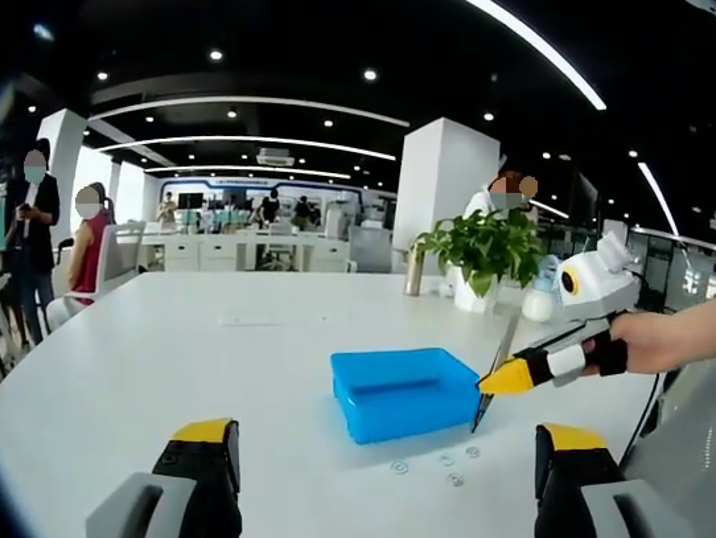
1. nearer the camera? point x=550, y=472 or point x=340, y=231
Point x=550, y=472
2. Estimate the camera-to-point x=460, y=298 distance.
About 2.7 ft
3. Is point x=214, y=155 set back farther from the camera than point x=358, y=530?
Yes
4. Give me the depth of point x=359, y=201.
About 17.2 ft
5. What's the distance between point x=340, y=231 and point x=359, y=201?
About 6.6 ft
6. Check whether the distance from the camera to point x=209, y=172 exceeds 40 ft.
No
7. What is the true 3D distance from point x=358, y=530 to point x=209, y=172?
About 20.4 ft
